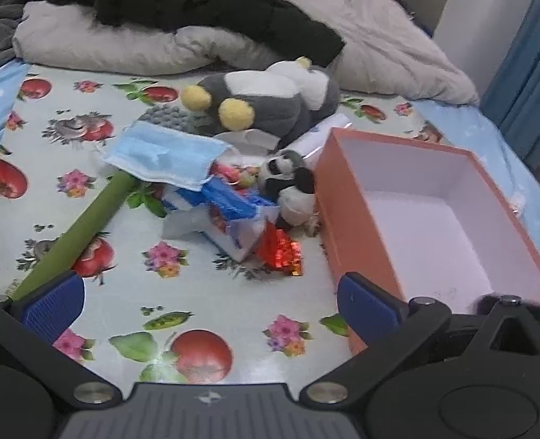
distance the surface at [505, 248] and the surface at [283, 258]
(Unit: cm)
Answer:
38.8
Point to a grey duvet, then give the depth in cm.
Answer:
[371, 31], 112.7 cm
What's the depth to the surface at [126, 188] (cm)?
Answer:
52.8
